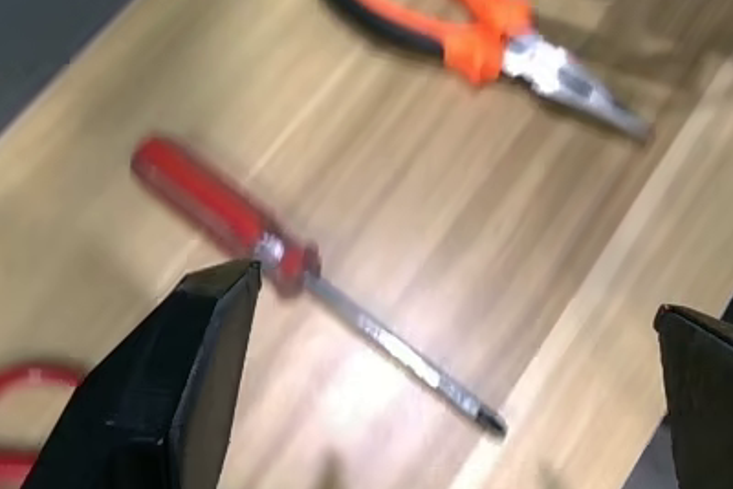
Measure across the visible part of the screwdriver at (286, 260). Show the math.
Actual size ≈ 18.3 cm
Edges: (138, 147), (504, 427)
Size in pixels = √((504 - 138)² + (427 - 147)²) = 461 px
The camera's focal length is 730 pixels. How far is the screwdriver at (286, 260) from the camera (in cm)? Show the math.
Distance = focal length · actual size / size in pixels = 730 · 18.3 / 461 = 29.0 cm
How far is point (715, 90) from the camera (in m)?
0.305
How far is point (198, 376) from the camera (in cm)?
8.9
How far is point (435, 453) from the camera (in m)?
0.270
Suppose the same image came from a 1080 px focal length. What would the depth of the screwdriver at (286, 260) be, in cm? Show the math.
Distance = focal length · actual size / size in pixels = 1080 · 18.3 / 461 = 42.9 cm
